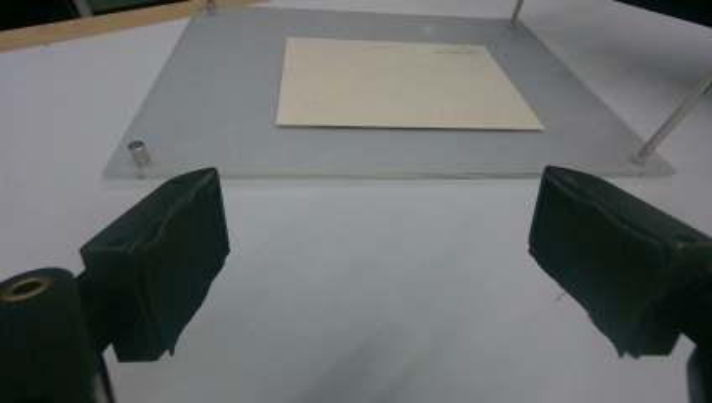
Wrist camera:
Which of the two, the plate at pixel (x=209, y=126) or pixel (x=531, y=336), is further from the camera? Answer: The plate at pixel (x=209, y=126)
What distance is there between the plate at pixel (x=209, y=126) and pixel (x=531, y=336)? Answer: 21 centimeters
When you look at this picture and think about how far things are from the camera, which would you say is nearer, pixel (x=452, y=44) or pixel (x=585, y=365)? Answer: Pixel (x=585, y=365)
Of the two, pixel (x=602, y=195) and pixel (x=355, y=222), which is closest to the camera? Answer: Pixel (x=602, y=195)
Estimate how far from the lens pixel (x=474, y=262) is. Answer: 17 centimeters
